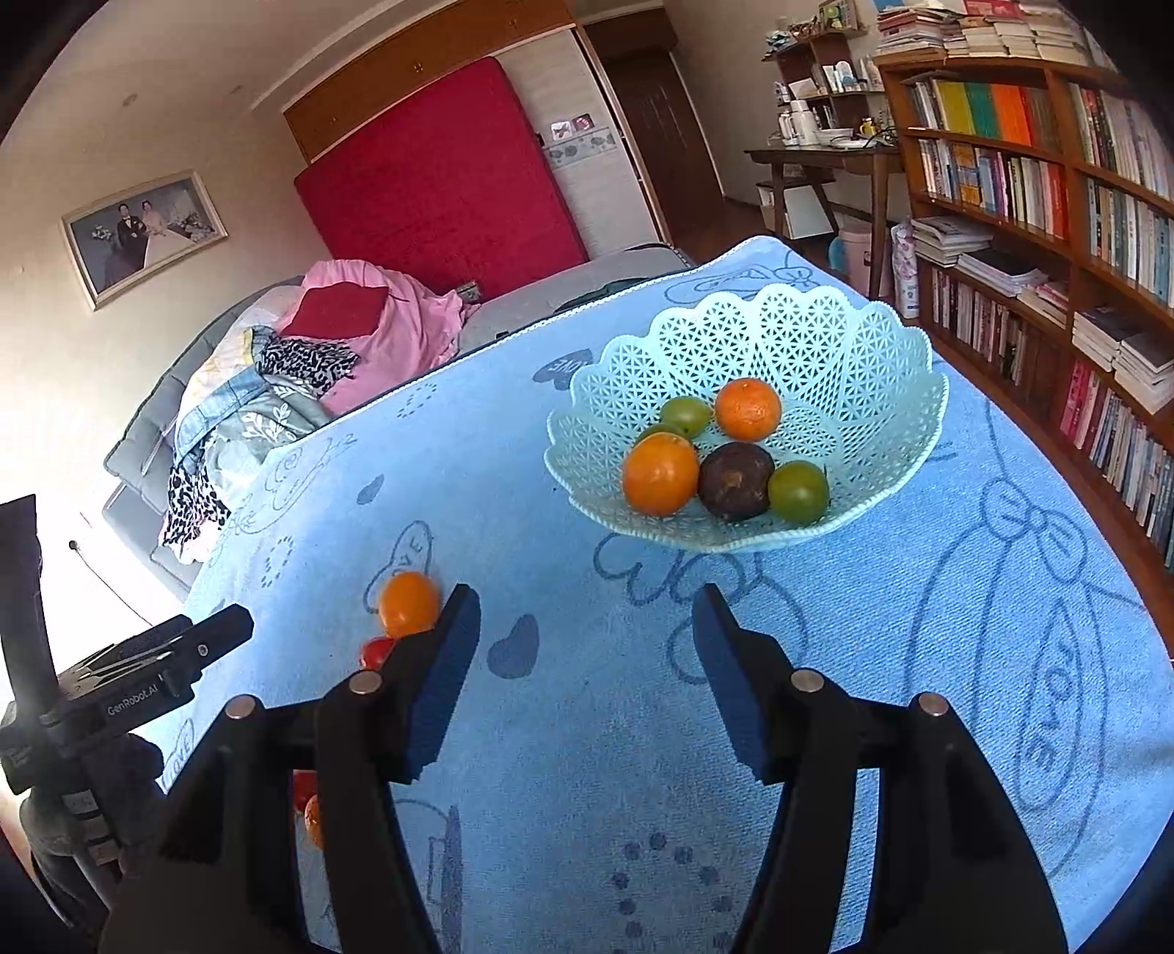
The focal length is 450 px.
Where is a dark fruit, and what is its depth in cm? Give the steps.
Pixel: (735, 475)
Edge pixels: (730, 521), (741, 442)
Span in the image = sqrt((741 - 730)**2 + (521 - 442)**2) = 80 px
True span ~ 3.9 cm
Distance from the camera = focal length * true span / span in the image = 450 * 3.9 / 80 = 21.9 cm
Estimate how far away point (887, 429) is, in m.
0.20
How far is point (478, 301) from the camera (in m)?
2.96
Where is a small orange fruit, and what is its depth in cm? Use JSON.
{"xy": [748, 409], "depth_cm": 23.6}
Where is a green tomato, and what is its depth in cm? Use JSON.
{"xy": [800, 494], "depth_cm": 18.4}
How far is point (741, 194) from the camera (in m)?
3.73
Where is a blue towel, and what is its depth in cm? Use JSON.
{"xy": [593, 809], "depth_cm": 15.0}
